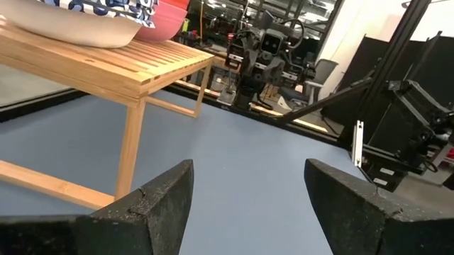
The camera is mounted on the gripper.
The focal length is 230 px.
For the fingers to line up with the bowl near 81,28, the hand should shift 16 centimeters to the left.
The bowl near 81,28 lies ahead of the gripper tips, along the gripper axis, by 15 centimeters.
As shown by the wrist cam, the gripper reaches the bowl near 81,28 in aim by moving up.
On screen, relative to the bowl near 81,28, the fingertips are lower.
